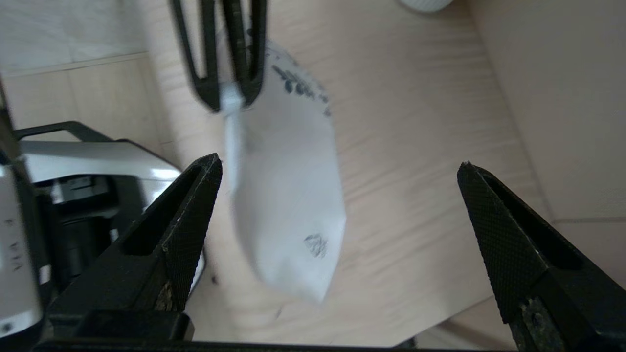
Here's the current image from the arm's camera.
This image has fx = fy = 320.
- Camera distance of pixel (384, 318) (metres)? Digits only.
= 0.273
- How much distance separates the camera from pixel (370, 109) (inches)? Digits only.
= 12.8
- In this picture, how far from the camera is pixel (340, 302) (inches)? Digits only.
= 10.6
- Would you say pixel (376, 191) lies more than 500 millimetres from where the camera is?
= No
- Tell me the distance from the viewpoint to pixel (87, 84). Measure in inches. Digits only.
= 41.5
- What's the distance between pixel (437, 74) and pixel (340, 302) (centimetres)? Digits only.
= 26.5
